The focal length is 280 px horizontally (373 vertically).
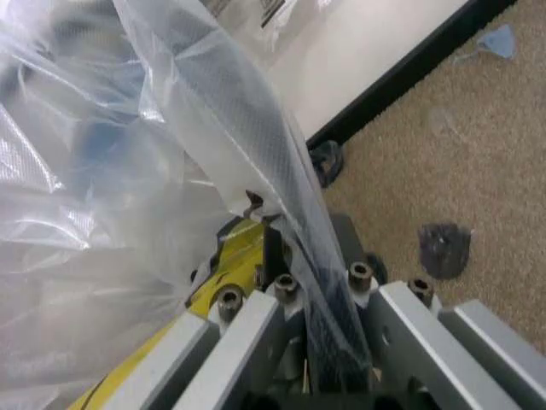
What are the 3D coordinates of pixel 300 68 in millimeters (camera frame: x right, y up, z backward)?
(49, 165, -443)

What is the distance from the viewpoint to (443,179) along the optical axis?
40.2 centimetres

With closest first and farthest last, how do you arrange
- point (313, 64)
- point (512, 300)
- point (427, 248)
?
point (512, 300)
point (427, 248)
point (313, 64)

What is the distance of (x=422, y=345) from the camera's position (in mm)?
65

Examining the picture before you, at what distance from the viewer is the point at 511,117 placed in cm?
37.8

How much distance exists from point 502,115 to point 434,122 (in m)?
0.085

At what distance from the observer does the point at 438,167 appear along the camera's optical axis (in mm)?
412

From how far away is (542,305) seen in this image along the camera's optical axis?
0.972 ft

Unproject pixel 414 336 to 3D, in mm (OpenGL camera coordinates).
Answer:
(35, -24, -68)

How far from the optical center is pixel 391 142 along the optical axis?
0.471 m

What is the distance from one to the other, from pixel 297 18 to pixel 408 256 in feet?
0.979

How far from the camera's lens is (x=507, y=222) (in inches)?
13.37

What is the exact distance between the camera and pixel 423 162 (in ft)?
1.403

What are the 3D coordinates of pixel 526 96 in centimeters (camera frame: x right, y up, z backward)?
(35.2, 11.3, -37.6)

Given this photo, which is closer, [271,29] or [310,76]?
[271,29]

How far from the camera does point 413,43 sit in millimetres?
466

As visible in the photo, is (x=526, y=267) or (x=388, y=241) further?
(x=388, y=241)

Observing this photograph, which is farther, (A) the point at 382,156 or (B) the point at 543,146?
(A) the point at 382,156

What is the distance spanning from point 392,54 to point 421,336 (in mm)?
490

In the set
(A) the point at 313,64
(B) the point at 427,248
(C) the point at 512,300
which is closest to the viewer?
(C) the point at 512,300

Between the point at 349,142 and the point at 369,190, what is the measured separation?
91 mm

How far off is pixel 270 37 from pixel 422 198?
0.934 ft

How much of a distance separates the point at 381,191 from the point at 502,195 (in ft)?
0.503
